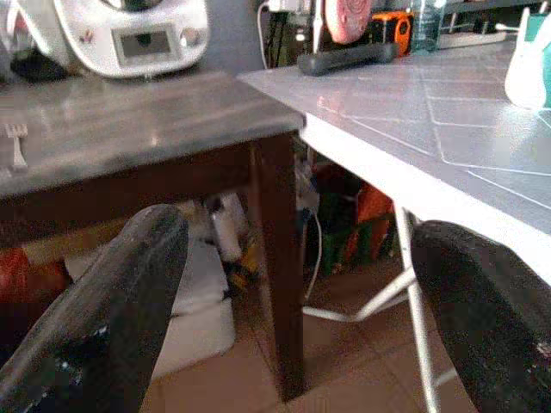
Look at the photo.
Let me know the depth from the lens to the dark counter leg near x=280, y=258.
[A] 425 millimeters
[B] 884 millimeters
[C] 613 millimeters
[C] 613 millimeters
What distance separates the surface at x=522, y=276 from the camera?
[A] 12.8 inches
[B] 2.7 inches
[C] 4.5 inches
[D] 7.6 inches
[B] 2.7 inches
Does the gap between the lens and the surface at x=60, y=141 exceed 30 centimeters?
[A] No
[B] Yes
[B] Yes
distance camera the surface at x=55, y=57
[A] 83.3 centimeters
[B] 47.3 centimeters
[A] 83.3 centimeters
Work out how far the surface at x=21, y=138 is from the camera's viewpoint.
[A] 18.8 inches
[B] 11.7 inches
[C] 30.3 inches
[A] 18.8 inches
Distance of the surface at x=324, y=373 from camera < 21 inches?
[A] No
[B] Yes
[A] No
